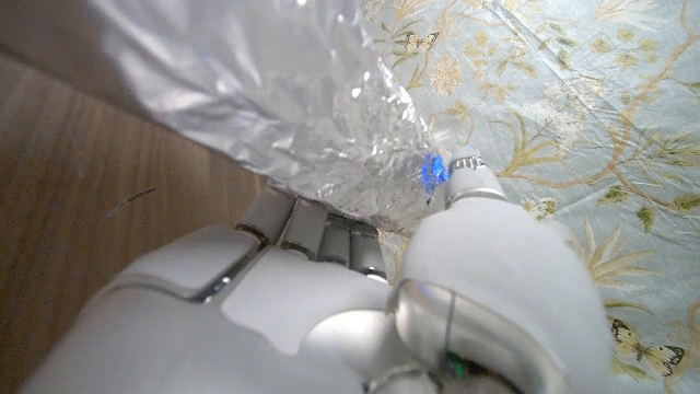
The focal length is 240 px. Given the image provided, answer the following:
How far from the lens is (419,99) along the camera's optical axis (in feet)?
1.90

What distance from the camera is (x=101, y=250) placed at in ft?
0.44

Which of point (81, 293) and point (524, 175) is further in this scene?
point (524, 175)

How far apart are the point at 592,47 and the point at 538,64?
0.09 m

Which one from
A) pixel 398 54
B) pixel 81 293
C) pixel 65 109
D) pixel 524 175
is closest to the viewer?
pixel 81 293

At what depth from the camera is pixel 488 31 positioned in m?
0.54

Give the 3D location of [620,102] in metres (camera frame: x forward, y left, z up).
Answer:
(0.434, -0.472, 0.169)

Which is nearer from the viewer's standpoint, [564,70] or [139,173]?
[139,173]

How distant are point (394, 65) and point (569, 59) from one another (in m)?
0.36

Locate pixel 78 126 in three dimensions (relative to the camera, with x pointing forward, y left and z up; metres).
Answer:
(0.151, 0.170, 0.045)

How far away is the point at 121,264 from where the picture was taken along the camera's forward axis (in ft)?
0.46

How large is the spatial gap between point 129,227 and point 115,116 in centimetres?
8.1

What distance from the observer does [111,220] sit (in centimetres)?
14.4

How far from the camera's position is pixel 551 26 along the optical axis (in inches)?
19.80

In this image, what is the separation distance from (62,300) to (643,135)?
0.71 metres

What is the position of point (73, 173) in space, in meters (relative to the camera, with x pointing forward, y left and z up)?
(0.138, 0.158, 0.017)

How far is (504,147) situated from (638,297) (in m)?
0.30

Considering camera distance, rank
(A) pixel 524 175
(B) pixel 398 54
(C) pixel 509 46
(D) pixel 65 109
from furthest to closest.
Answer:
1. (B) pixel 398 54
2. (C) pixel 509 46
3. (A) pixel 524 175
4. (D) pixel 65 109

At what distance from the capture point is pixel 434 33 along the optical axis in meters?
0.59

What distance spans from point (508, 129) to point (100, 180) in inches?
23.04

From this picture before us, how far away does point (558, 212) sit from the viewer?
436 millimetres

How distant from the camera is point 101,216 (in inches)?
5.53

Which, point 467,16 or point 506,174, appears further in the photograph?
point 467,16
